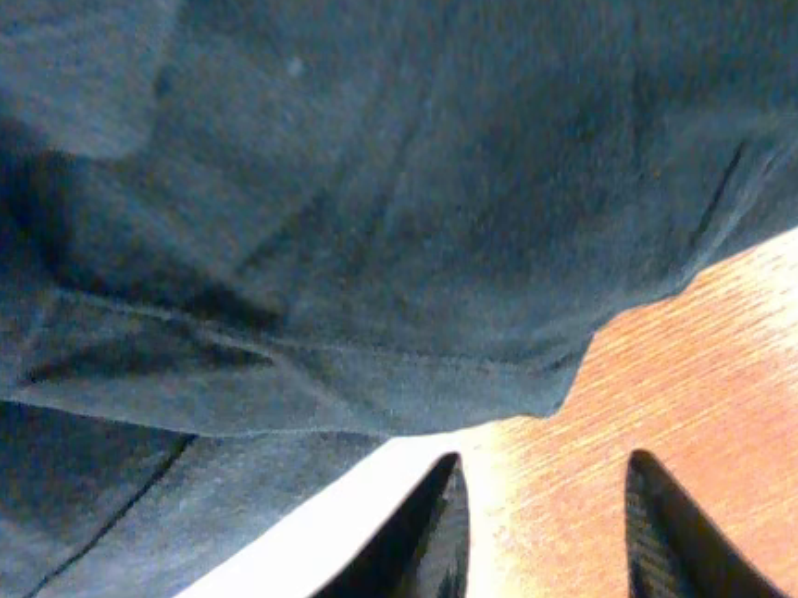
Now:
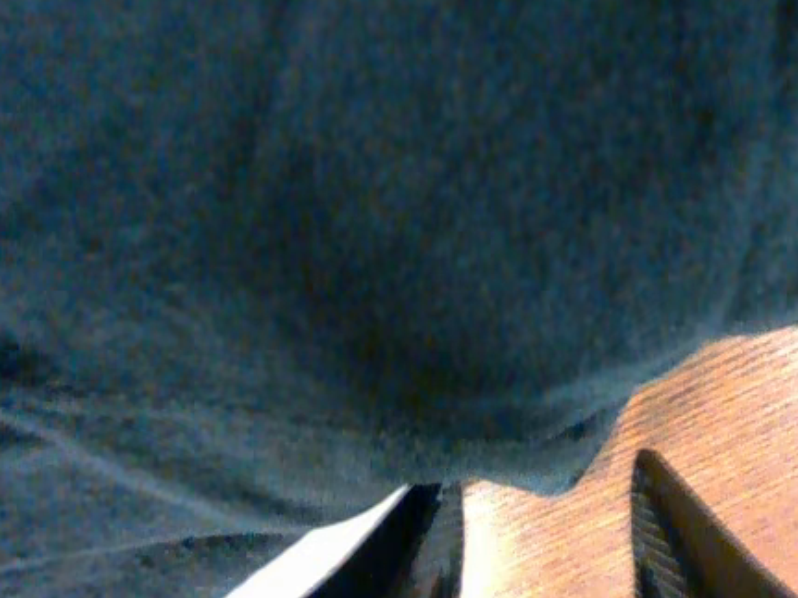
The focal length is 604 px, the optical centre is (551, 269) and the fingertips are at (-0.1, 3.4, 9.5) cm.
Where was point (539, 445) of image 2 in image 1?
[532, 372]
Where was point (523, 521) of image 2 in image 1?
[525, 442]
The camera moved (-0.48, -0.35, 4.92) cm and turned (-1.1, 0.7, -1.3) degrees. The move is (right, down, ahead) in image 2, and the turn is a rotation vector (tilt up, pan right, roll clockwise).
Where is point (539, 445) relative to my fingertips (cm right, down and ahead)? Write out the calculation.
Same point in image 1: (532, 372)
Lens distortion: small
Corrected for the turn = (532, 372) rotated by (1.1, -0.7, 1.3) degrees = (522, 360)
Disparity in y = 360 - 445 = -85 px
Pixels from centre = 360 - 269 = 91 px
Depth = (focal length × move down - pixels from centre × move ahead) / disparity = (604 × (-0.35) - 91 × 4.92) / (-85) = (-211.4 - 447.72) / (-85) = -659.12 / (-85) = 7.8 cm
Right of the camera = (x - centre x) × depth / focal length = (539 - 551) × 7.8 / 604 = -0.2 cm
Down from the camera = (y - centre y) × depth / focal length = (445 - 269) × 7.8 / 604 = 2.3 cm
Offset = (right, down, depth) - fingertips = (-0.2, 2.3, 7.8) - (-0.1, 3.4, 9.5) = (-0.1, -1.1, -1.7) cm
Between the fingers? maybe
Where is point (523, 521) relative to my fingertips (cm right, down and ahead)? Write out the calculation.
Same point in image 1: (525, 442)
Lens distortion: small
Corrected for the turn = (525, 442) rotated by (1.1, -0.7, 1.3) degrees = (514, 429)
Disparity in y = 429 - 521 = -92 px
Pixels from centre = 429 - 269 = 160 px
Depth = (focal length × move down - pixels from centre × move ahead) / disparity = (604 × (-0.35) - 160 × 4.92) / (-92) = (-211.4 - 787.2) / (-92) = -998.6 / (-92) = 10.9 cm
Right of the camera = (x - centre x) × depth / focal length = (523 - 551) × 10.9 / 604 = -0.5 cm
Down from the camera = (y - centre y) × depth / focal length = (521 - 269) × 10.9 / 604 = 4.5 cm
Offset = (right, down, depth) - fingertips = (-0.5, 4.5, 10.9) - (-0.1, 3.4, 9.5) = (-0.4, 1.1, 1.4) cm
Between the fingers? maybe
